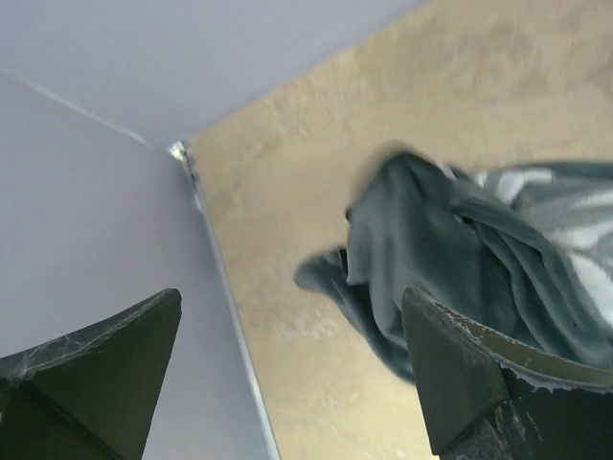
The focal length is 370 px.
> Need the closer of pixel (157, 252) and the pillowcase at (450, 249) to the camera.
pillowcase at (450, 249)
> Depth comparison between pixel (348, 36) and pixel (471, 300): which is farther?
pixel (348, 36)
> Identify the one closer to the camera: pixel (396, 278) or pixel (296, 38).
pixel (396, 278)
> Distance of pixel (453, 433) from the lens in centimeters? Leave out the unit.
9.7
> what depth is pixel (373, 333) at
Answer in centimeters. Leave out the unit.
39.8
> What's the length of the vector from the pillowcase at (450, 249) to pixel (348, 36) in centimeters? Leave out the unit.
30.7
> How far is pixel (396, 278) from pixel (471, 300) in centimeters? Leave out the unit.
7.0
